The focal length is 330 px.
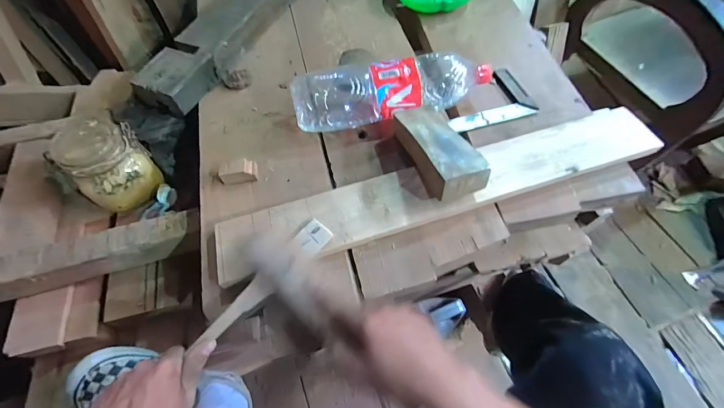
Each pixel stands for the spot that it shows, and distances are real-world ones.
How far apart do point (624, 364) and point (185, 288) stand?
1.900 feet

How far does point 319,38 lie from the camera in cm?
66.2

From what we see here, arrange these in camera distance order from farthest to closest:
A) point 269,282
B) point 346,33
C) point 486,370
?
point 486,370 > point 346,33 > point 269,282

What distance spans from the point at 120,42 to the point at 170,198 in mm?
492

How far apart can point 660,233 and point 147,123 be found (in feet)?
4.88

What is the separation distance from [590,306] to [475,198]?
34.37 inches

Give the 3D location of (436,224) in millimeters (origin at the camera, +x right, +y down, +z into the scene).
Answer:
(99, 27, 437)

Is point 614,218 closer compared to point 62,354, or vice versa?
point 62,354

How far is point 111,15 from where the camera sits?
29.56 inches

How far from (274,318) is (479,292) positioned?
648mm

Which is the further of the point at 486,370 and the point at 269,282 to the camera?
the point at 486,370

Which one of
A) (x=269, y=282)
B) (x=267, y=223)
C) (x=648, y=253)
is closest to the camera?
(x=269, y=282)

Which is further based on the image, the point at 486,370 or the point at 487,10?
the point at 486,370

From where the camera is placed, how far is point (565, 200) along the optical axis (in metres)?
0.47

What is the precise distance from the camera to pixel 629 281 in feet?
3.53

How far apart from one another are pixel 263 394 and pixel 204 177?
73.3cm

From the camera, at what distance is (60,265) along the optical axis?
45.6cm

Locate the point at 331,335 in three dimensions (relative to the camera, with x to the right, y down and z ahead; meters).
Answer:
(-0.032, 0.135, 0.335)

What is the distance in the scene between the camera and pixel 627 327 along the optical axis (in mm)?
998

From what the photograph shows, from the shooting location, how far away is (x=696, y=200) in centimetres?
116.2

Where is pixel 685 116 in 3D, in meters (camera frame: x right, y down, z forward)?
(0.897, -0.243, 0.909)

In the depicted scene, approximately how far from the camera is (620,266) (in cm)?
110.8

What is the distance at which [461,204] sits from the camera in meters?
0.45
